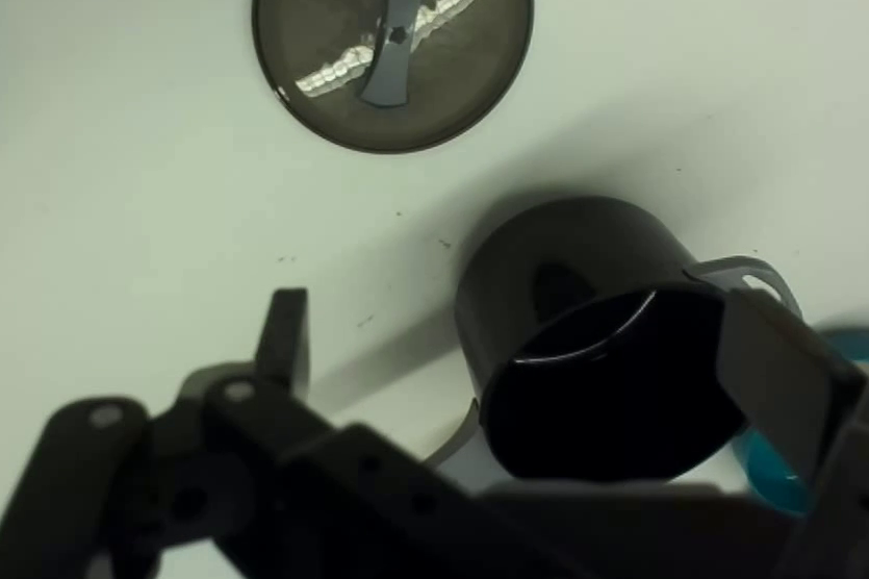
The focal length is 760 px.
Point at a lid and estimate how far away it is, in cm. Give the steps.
Position in the image: (392, 14)
Edges: (254, 11), (532, 11)
Apparent span = 532 - 254 = 278 px
Actual span ≈ 11.2 cm
Depth = focal length × actual span / apparent span = 760 × 11.2 / 278 = 30.6 cm
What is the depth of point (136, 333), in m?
0.38
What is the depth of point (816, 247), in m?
0.38
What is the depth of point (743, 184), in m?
0.36
